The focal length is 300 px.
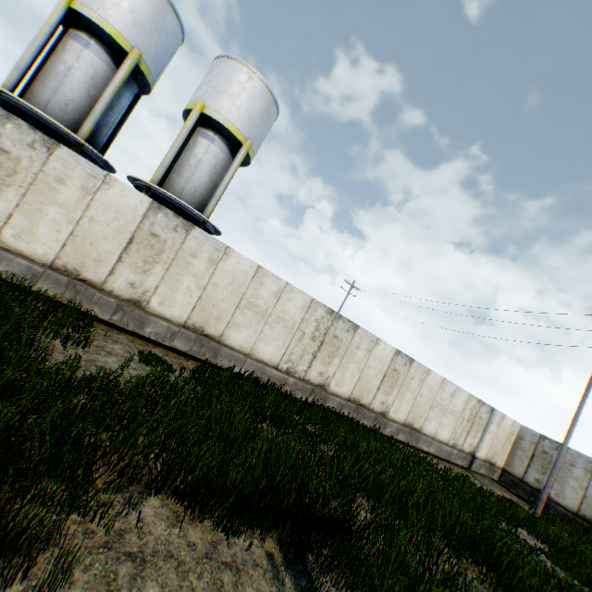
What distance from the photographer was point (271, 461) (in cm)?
488

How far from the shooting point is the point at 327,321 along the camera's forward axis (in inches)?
452

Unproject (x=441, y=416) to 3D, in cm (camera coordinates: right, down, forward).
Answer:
(738, 611, 1498)

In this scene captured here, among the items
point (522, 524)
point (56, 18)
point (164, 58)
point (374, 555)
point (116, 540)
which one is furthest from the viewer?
point (164, 58)

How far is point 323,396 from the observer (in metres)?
11.8

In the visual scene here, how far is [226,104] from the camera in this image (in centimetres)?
1431

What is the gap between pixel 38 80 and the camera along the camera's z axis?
11977mm

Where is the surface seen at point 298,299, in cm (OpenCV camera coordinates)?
(8, 12, 1084)

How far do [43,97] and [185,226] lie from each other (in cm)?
949

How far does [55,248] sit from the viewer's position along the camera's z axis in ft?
25.4

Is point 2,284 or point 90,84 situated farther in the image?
point 90,84

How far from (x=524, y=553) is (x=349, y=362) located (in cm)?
695

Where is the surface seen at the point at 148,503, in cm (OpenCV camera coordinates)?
(-166, 234, 334)

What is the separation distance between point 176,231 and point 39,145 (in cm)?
365

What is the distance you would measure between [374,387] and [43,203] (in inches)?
506

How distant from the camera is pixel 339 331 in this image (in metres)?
11.8

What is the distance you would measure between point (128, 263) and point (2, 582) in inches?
300

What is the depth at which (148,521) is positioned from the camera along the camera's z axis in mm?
3125

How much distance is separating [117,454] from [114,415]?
1.65 feet

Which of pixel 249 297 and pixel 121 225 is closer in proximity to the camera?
pixel 121 225

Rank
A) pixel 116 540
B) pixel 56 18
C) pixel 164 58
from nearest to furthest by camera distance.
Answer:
pixel 116 540 < pixel 56 18 < pixel 164 58

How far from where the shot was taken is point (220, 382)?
802cm

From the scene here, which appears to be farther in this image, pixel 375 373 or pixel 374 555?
pixel 375 373
